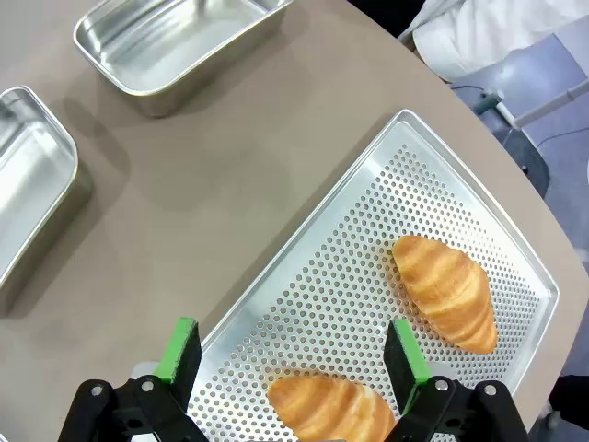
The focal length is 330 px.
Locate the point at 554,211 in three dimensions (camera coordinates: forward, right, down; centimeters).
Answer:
(149.6, 147.9, -9.6)

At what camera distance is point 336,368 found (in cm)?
26.1

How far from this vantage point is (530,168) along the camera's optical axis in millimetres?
971

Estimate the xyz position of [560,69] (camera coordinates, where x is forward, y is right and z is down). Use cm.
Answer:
(184.1, 214.7, -128.3)

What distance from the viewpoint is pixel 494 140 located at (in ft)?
1.109

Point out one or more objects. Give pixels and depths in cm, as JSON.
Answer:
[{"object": "perforated metal tray", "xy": [368, 250], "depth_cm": 28.2}]

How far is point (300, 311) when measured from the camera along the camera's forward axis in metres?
0.263

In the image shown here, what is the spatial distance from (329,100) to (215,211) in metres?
0.147

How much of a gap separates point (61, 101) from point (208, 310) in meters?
0.239

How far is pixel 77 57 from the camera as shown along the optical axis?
0.251 metres

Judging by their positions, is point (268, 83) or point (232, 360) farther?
point (268, 83)

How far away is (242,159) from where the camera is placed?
27.2 centimetres

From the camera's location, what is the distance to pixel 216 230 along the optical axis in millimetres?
260

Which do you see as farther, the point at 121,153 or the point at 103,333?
the point at 121,153

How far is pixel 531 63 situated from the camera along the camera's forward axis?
171.7cm

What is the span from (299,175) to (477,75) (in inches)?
71.33

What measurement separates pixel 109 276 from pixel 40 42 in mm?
273
